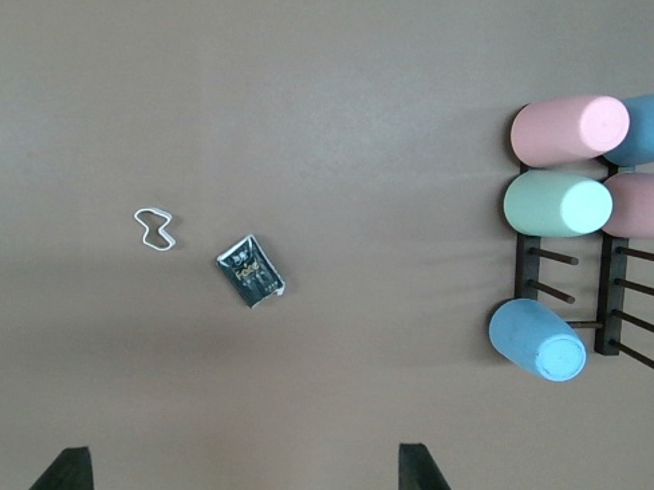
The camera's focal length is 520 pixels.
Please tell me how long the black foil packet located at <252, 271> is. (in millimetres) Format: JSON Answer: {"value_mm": 76}
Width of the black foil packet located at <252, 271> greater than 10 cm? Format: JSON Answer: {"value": false}
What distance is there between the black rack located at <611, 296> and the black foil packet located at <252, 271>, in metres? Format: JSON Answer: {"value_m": 0.450}
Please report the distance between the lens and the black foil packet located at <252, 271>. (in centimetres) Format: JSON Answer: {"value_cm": 63.4}
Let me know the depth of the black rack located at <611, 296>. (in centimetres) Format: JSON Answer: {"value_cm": 64.4}
